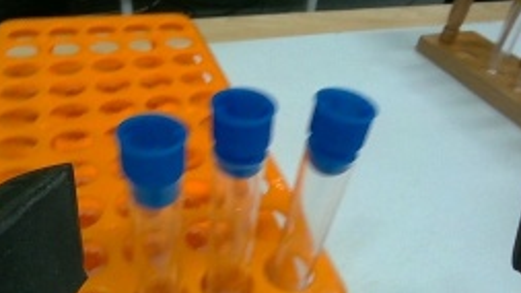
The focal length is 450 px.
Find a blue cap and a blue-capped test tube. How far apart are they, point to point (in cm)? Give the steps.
Blue cap: at (151, 135), depth ≈ 10.4 cm
Blue-capped test tube: at (344, 112), depth ≈ 11.7 cm
Offset across the image ≈ 4.8 cm
Depth offset = 11.7 - 10.4 = 1.3 cm
Distance = sqrt(offset across the image^2 + depth offset^2) = sqrt(4.8^2 + 1.3^2) = 5.0 cm
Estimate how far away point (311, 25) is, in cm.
49.4
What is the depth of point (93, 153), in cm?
19.3
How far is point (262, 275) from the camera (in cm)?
15.5
